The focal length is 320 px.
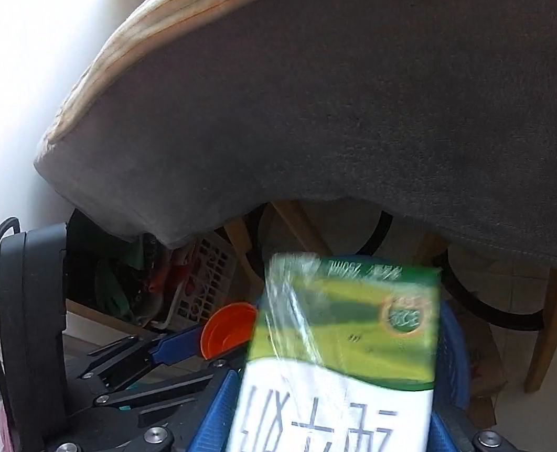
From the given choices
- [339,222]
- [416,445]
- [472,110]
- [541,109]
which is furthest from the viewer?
[339,222]

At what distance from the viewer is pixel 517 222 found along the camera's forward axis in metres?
0.159

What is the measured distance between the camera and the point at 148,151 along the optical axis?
25.7 centimetres

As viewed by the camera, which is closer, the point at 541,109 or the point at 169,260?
the point at 541,109

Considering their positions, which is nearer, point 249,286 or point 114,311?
point 114,311

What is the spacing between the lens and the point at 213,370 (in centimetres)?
13.9

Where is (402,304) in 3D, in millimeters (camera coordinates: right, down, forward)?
(40, 25, 98)

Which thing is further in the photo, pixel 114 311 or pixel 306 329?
pixel 114 311

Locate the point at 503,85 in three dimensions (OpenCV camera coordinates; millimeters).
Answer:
(91, -67, 105)

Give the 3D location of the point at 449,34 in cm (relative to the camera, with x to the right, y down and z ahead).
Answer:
(6.2, -8.0, 9.8)

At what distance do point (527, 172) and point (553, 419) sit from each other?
1.932ft

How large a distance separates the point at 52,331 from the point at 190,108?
0.525ft

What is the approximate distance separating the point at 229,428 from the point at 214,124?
187 mm

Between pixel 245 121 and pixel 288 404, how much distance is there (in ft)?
0.564

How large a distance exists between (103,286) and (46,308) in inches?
26.00

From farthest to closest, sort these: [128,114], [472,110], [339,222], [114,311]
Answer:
[339,222], [114,311], [128,114], [472,110]

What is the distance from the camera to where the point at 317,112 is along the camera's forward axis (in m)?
0.178

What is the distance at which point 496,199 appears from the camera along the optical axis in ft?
0.521

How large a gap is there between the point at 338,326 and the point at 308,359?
15mm

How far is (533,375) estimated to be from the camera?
37.5cm

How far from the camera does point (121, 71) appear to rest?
16.3cm

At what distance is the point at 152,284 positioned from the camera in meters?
0.648

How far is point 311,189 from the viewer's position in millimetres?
273
